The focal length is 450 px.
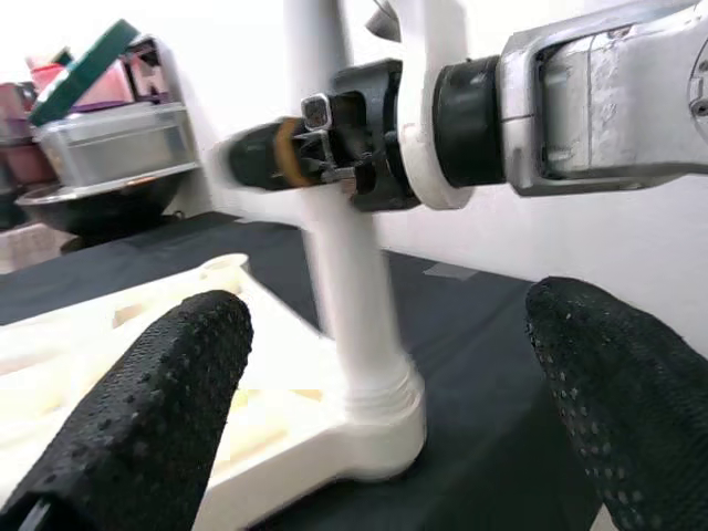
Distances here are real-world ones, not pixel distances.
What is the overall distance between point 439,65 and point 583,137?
0.060m

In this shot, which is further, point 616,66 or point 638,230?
point 638,230

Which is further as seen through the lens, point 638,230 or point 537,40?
point 638,230

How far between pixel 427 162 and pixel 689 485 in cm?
12.0

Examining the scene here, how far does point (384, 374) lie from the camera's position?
251 mm

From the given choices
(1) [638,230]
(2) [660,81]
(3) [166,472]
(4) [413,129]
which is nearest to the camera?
(3) [166,472]

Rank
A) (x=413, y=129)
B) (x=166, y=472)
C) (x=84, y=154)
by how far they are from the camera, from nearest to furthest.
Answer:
(x=166, y=472) < (x=413, y=129) < (x=84, y=154)

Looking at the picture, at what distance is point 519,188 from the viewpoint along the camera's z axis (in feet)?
0.469

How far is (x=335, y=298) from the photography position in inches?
9.35

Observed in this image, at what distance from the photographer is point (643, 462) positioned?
6.5 centimetres

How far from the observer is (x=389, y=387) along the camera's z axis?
0.251m

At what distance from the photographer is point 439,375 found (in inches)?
13.42

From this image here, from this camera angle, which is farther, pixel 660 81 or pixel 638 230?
pixel 638 230

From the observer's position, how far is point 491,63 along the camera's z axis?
146 mm

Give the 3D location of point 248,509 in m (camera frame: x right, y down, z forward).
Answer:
(-0.058, 0.129, 0.232)

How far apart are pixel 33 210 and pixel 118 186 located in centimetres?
19.0

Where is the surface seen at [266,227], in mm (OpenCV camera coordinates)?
(-176, -72, 853)

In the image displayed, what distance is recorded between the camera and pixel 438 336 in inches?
15.61

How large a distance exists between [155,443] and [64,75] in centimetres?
99.6

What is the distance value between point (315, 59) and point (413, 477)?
227mm

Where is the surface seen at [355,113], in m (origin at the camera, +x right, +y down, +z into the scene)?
(-0.001, -0.057, 0.167)

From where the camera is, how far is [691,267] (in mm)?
361
